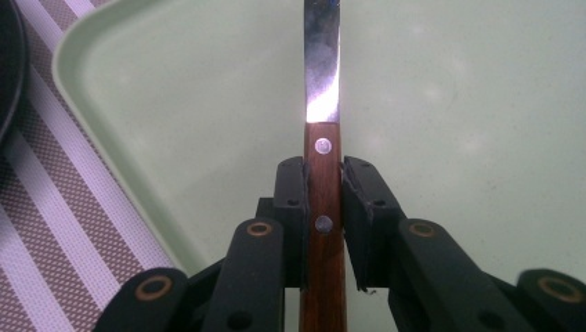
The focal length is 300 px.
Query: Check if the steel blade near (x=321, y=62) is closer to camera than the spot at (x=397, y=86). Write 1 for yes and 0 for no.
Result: 1
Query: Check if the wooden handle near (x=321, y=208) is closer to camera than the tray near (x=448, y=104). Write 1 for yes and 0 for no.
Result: 1
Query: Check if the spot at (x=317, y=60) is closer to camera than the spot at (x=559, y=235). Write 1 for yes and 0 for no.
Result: 1
